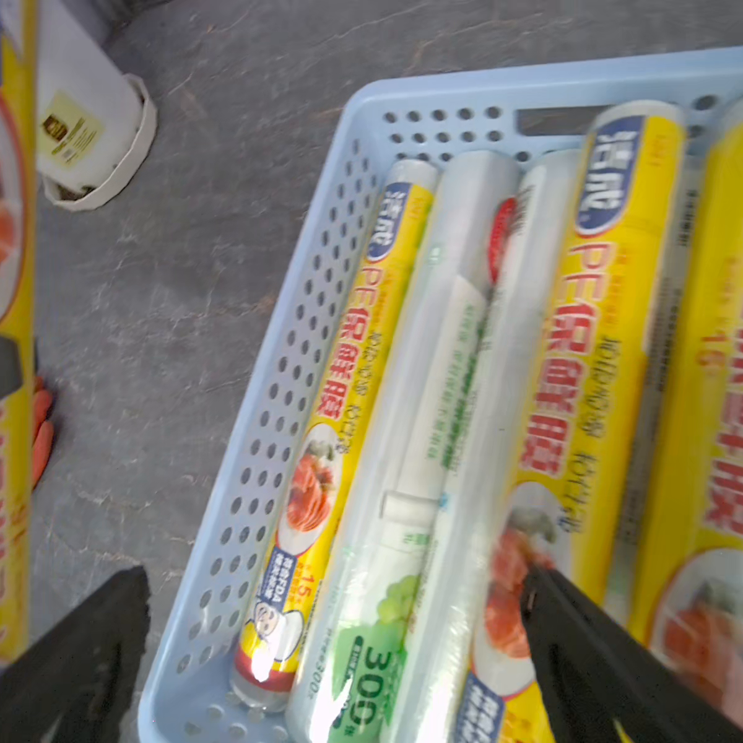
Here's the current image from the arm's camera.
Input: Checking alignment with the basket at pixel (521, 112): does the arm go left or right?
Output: Right.
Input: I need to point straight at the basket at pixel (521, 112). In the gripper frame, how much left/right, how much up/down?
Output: 10.3 cm to the right, 10.1 cm up.
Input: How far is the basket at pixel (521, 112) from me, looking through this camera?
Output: Approximately 22.9 cm.
